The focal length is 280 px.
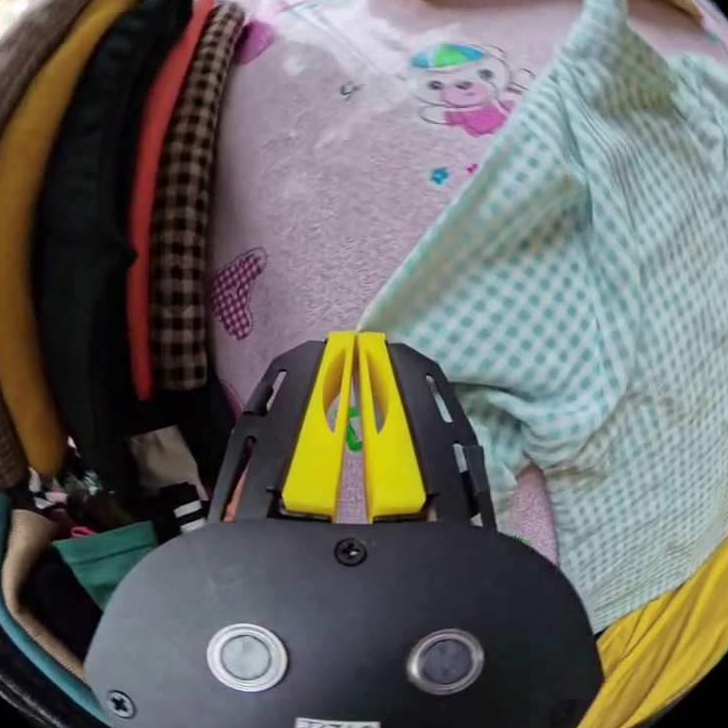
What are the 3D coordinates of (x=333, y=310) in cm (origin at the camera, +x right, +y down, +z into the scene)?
(-3.0, -5.2, 27.0)

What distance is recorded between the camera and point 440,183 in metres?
0.219

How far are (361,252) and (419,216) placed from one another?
0.065 meters

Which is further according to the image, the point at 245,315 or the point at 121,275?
the point at 245,315

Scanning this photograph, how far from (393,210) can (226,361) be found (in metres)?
0.270

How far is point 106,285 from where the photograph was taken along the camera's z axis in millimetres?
163

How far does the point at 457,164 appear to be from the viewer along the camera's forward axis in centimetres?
21.0

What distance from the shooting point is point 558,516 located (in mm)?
211

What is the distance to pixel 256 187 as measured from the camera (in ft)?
0.901

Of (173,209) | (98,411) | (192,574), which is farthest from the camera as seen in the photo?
(173,209)

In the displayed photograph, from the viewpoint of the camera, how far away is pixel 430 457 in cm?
7.6

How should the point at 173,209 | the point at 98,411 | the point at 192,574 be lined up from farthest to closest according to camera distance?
the point at 173,209 > the point at 98,411 > the point at 192,574

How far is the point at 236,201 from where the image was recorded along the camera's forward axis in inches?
11.25

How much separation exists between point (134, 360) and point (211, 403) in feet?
0.371

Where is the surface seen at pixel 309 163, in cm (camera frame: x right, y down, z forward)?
(-5.6, -21.5, 25.1)

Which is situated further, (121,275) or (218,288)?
(218,288)

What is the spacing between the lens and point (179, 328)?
278mm

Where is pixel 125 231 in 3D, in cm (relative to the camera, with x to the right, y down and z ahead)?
(-22.6, -12.3, 18.8)

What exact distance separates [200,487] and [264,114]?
489 mm

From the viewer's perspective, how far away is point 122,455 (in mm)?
217

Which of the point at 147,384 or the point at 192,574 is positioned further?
the point at 147,384

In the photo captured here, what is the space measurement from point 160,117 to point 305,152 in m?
0.190

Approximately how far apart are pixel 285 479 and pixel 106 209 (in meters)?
0.264
